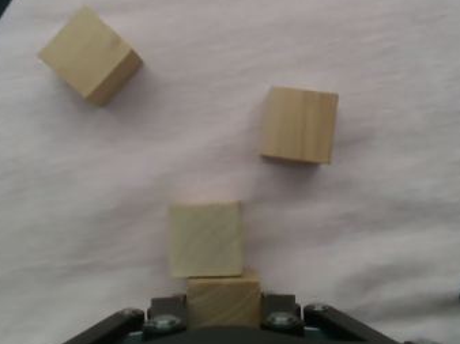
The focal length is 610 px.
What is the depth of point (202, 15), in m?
0.29
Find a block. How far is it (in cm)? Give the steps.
Pixel: (89, 56)
Opposite edges: (61, 29), (121, 86)
Apparent size = √((121 - 61)² + (86 - 29)²) = 83 px
Actual size ≈ 3.6 cm
Depth = focal length · actual size / apparent size = 610 · 3.6 / 83 = 26.5 cm
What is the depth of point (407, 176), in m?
0.28
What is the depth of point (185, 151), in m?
0.29
